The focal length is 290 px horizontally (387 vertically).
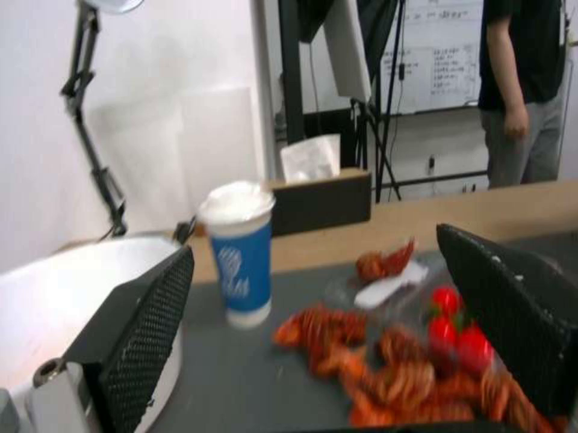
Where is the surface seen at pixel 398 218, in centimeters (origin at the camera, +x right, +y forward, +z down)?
(23.2, 62.7, -0.1)

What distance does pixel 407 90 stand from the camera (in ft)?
7.903

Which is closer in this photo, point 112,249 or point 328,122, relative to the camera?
point 112,249

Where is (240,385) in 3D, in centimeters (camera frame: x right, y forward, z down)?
(-4.6, 28.5, 12.1)

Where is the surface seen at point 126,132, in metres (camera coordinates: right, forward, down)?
(-0.359, 0.653, -0.145)

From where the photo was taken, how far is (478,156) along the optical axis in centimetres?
275.0

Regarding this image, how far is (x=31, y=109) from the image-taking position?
2.072 feet

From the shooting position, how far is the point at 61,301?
341 mm

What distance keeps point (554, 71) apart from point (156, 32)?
62.14 inches

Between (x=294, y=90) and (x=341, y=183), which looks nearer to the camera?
(x=341, y=183)

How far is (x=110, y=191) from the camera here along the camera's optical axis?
53.9 centimetres

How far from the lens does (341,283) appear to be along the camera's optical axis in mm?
407

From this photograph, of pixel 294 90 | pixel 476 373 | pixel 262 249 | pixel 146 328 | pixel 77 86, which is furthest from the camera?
pixel 294 90

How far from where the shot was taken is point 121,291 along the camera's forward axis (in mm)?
90

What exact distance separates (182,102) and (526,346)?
0.621m

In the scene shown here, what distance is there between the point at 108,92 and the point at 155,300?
0.686m

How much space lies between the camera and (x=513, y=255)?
0.089 meters

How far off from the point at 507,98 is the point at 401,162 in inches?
59.54

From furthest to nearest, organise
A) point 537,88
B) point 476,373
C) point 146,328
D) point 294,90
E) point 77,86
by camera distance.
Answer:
point 537,88 > point 294,90 > point 77,86 > point 476,373 > point 146,328

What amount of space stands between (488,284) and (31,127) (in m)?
0.846

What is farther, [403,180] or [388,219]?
[403,180]

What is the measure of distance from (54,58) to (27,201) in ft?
0.835

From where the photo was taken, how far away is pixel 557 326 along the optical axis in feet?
0.223
